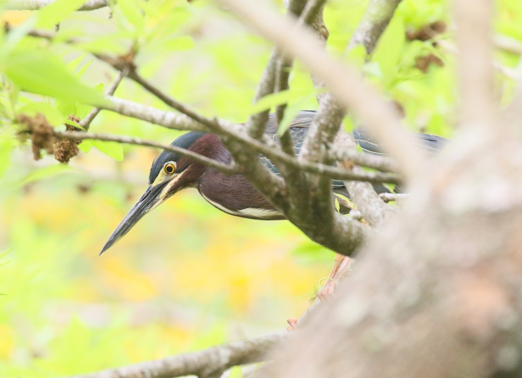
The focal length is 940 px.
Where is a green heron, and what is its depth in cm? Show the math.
Pixel: (234, 184)
Opposite edges: (103, 248), (443, 138)
Size in pixels = sqrt((443 - 103)^2 + (248 - 138)^2) = 357 px
Physical size ≈ 25.0 cm
Depth = focal length * physical size / size in pixels = 940 * 25.0 / 357 = 65.8 cm
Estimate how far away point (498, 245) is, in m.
0.303
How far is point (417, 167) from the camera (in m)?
0.313
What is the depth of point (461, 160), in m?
0.307
